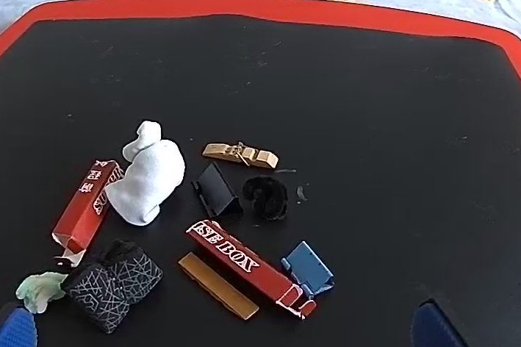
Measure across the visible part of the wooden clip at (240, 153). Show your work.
Real size ≈ 6.0 cm
Edge pixels: (205, 146), (277, 161)
Apparent size = √((277 - 205)² + (161 - 146)²) = 74 px
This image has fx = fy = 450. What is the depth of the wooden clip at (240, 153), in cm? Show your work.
Distance from the camera = focal length × real size / apparent size = 450 × 6.0 / 74 = 36.5 cm
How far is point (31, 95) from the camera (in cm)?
44.7
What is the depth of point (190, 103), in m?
0.41
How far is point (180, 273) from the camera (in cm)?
28.6
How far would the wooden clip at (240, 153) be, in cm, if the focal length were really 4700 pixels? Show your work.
Distance from the camera = focal length × real size / apparent size = 4700 × 6.0 / 74 = 381.1 cm
